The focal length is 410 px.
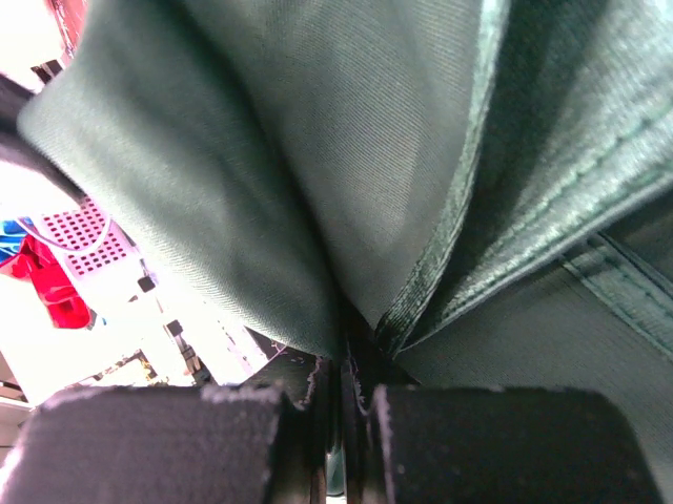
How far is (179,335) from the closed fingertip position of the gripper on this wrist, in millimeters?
811

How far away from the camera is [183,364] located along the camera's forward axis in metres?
0.945

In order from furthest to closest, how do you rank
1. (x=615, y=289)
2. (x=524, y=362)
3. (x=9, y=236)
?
(x=9, y=236) → (x=524, y=362) → (x=615, y=289)

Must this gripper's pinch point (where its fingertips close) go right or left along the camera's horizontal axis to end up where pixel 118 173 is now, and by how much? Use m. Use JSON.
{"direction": "left", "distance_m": 0.053}

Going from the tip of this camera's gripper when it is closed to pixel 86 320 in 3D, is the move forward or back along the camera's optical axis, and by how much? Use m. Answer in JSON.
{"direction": "forward", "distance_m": 0.553}

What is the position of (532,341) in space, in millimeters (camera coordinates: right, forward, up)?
(39, 84, -17)

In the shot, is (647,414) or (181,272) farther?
(181,272)

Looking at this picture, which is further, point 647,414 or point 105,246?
point 105,246

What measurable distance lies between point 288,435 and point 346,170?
0.071 metres

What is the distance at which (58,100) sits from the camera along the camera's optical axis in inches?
3.89

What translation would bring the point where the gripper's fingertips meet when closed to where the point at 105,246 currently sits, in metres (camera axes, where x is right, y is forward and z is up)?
(-0.394, 0.539, 0.037)

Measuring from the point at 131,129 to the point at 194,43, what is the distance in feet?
0.090

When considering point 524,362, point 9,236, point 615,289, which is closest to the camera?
point 615,289

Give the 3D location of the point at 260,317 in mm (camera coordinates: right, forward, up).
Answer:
(-21, 106, -16)

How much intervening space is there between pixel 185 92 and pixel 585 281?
0.320 feet

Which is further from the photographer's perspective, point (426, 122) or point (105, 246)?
point (105, 246)

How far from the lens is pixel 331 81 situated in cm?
9.0

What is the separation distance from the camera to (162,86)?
3.98 inches

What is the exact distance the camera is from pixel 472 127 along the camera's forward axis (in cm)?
6.8

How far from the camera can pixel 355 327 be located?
0.375 feet

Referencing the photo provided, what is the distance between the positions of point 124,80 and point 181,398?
0.311 feet

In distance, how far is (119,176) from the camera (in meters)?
0.100

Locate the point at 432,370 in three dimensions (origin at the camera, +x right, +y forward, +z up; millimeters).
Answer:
(25, 112, -31)

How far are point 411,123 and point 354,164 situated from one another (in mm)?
20

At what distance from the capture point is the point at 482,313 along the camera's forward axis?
0.090 meters

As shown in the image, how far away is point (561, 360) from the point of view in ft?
0.264

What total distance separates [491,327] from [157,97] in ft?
0.316
